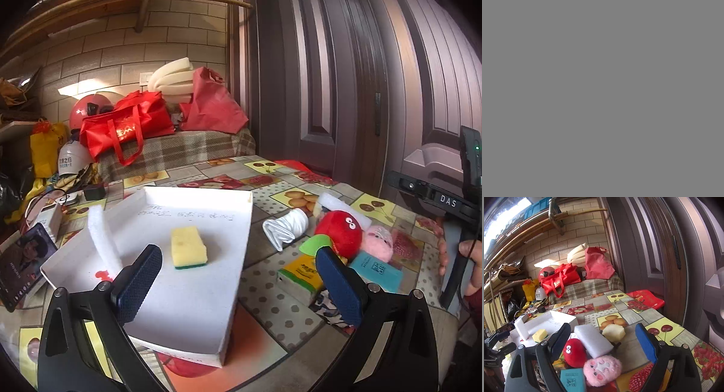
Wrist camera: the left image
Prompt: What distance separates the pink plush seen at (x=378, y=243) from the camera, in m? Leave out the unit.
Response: 0.19

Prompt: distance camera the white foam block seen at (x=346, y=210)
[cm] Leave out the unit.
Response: 23

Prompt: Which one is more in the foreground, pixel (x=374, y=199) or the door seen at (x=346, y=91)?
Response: pixel (x=374, y=199)

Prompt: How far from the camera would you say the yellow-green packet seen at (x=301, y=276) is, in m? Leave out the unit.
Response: 0.18

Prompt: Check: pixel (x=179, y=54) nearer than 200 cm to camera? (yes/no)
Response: Yes.

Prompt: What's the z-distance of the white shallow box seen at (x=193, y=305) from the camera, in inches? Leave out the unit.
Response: 7

